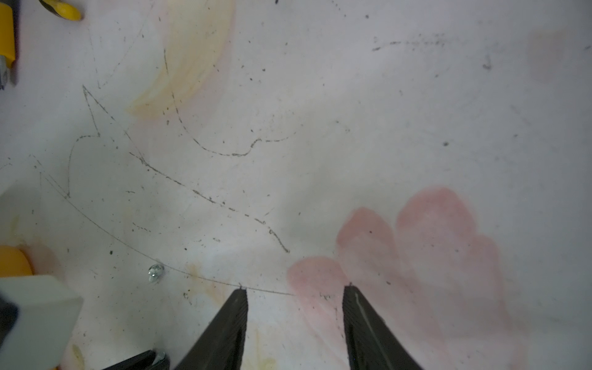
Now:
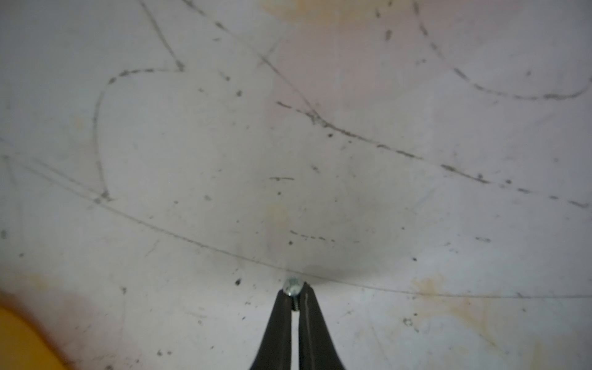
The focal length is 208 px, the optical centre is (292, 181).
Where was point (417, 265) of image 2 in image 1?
[187, 253]
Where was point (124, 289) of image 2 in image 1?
[68, 250]
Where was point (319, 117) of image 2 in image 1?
[144, 160]
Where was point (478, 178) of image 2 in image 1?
[209, 199]
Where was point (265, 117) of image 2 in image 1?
[125, 159]
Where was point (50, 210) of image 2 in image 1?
[49, 201]
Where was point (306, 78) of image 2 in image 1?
[139, 141]
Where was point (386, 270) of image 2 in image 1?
[173, 255]
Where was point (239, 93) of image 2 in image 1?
[116, 147]
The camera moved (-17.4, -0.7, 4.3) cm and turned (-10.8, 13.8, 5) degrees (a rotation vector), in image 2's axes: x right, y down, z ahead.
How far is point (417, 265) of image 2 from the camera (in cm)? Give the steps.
Same point in image 1: (187, 253)
Lens distortion: small
With the camera's turn undone = (187, 253) rotated by (10.8, -13.8, -5) degrees = (129, 231)
Disparity in x = 129 - 417 = -288 px
Pixels from centre = 129 - 292 = -163 px
Depth = (focal length · move right - pixels from centre · move ahead) / disparity = (208 · (-17.4) - (-163) · 4.3) / (-288) = (-3619.2 - (-700.9)) / (-288) = -2918.3 / (-288) = 10.1 cm
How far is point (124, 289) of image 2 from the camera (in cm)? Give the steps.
Same point in image 1: (68, 250)
Lens distortion: small, but non-square pixels can throw off triangulation
Depth ≈ 12.2 cm
